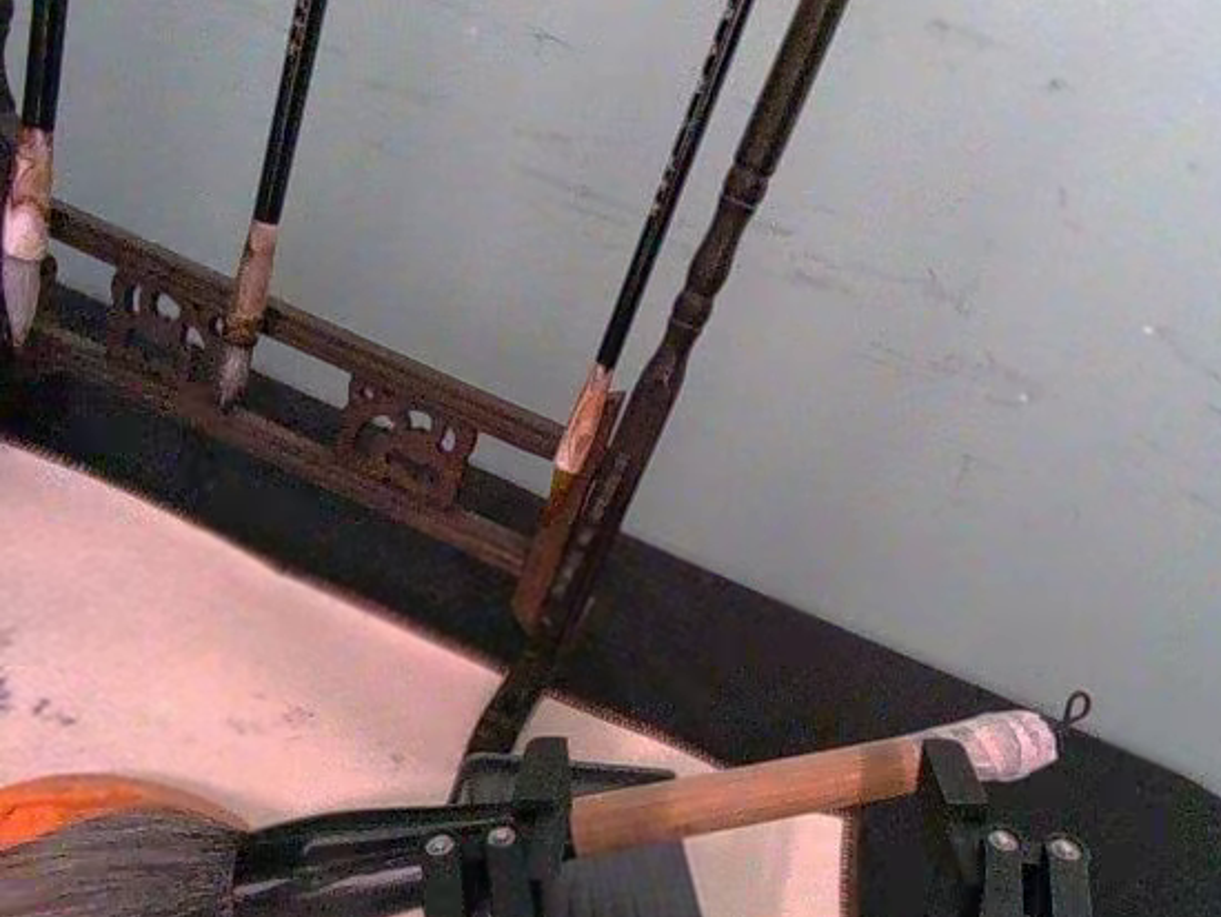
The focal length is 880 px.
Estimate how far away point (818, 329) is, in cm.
43.7
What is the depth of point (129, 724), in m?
0.260
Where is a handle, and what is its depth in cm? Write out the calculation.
Location: (744, 795)
Edge pixels: (747, 766), (757, 823)
Size in the image = sqrt((757 - 747)^2 + (823 - 766)^2) = 58 px
Actual size: about 1.3 cm
Distance = focal length * actual size / size in the image = 880 * 1.3 / 58 = 19.7 cm
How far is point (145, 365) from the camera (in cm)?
31.6
